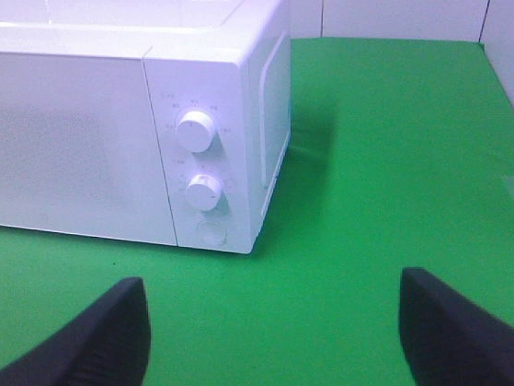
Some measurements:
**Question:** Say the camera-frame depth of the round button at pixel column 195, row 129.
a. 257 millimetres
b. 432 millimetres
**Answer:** b

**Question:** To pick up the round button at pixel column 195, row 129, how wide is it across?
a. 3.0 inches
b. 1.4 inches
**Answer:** b

